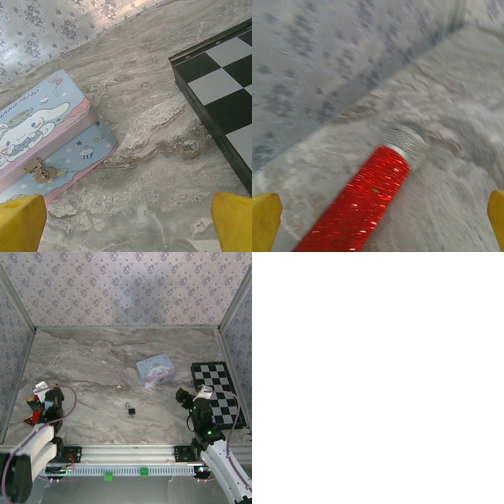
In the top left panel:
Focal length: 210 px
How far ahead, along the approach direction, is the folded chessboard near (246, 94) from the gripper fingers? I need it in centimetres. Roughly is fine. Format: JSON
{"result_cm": 11}
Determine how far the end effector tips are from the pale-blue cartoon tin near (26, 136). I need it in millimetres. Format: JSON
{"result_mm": 173}
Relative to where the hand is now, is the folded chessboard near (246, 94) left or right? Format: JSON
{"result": "right"}
